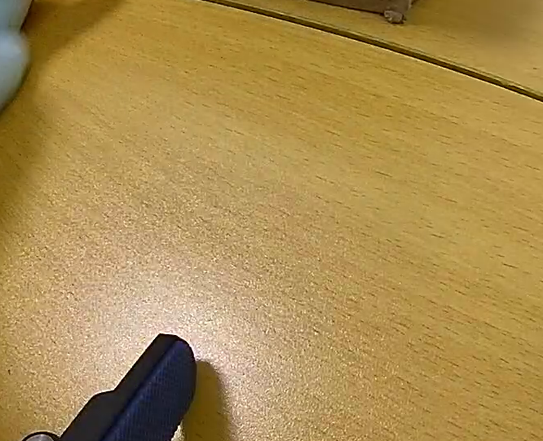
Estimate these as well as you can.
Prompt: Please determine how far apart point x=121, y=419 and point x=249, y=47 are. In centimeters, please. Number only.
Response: 15.5

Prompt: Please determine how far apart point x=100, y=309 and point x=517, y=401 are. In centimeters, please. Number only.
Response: 11.7

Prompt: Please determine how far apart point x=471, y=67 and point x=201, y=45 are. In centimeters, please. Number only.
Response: 11.2

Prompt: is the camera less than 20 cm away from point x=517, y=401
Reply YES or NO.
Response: YES

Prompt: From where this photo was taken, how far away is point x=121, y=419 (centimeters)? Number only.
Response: 8.5

